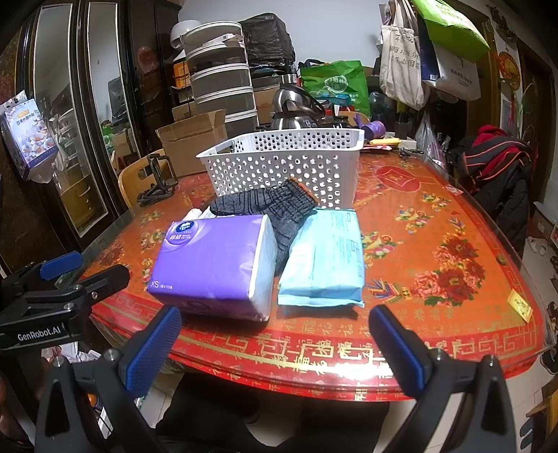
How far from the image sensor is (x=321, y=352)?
0.188 meters

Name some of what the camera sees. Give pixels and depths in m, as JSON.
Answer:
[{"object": "blue pack", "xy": [324, 256], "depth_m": 0.232}, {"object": "grey knit glove", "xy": [277, 209], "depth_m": 0.292}]

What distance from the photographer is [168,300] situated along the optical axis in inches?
8.03

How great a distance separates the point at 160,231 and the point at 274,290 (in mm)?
308

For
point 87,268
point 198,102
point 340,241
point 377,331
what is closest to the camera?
point 377,331

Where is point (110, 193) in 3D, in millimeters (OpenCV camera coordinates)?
(-796, -170, 827)

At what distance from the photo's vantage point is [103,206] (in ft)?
2.634

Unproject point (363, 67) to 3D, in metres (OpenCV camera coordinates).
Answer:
(0.594, -1.122, 1.177)

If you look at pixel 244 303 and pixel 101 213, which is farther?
pixel 101 213

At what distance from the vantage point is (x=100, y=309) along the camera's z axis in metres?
0.255

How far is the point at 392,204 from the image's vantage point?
395mm

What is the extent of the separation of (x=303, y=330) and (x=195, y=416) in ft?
1.008

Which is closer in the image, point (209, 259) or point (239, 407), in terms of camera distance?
point (209, 259)

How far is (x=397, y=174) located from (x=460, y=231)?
0.269 meters

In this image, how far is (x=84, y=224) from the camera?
2.965 feet

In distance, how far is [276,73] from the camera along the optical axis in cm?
101.1

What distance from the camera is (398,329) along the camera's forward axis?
7.9cm

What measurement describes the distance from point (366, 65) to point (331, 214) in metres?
1.565
